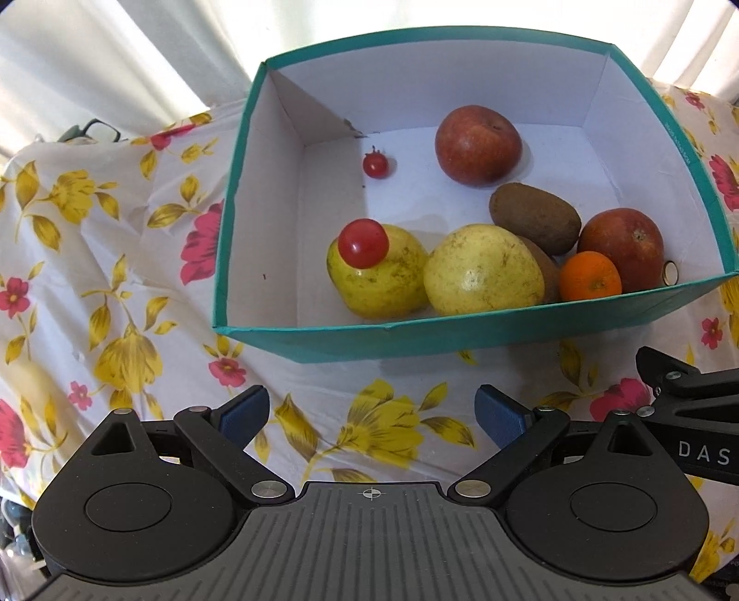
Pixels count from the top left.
Question: What's the minimum gripper opening that fits around the small red tomato at 363,238, in m?
Answer: About 0.026 m

Question: Looking at this photo, what's the depth of the red apple at 478,144, in m?
Answer: About 0.213 m

Question: i need the depth for the small red tomato at 363,238
Give it in m.
Answer: About 0.174 m

Question: Camera distance of the teal open-top box, in m?
Answer: About 0.233 m

Question: Q: distance between the teal open-top box at 604,143 and the small red tomato at 363,238, in m?
Answer: About 0.250 m

